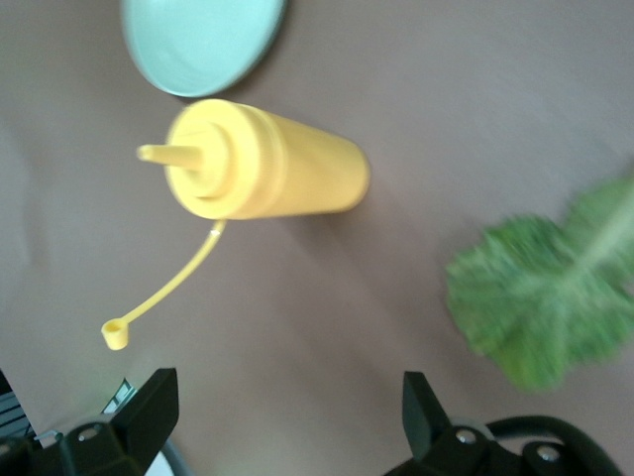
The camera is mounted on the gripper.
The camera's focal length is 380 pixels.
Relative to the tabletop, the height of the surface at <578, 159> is 0.0 cm.
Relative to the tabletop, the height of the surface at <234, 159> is 16.6 cm.
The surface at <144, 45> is 1.7 cm above the tabletop.
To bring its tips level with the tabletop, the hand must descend 18.0 cm.
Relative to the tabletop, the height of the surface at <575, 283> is 1.6 cm.
